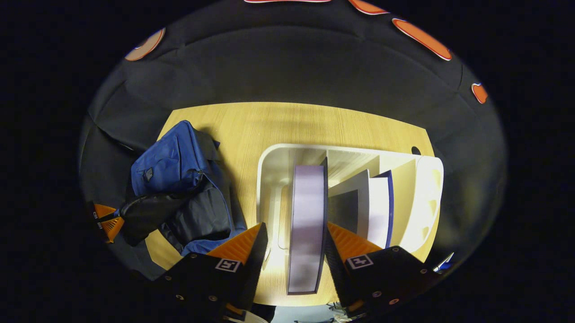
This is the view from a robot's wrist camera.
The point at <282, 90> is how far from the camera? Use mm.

That's 339 mm.

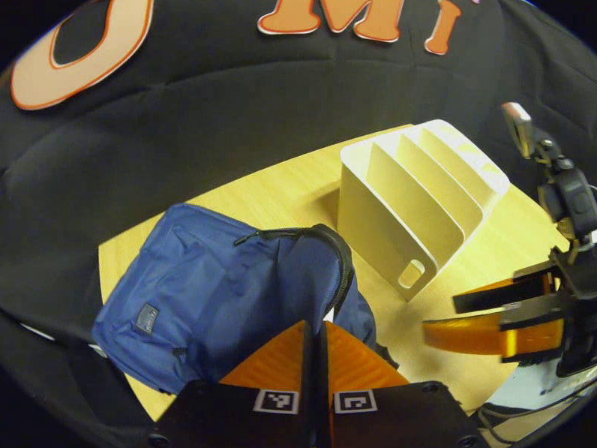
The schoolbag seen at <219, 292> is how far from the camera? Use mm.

That's 293 mm.

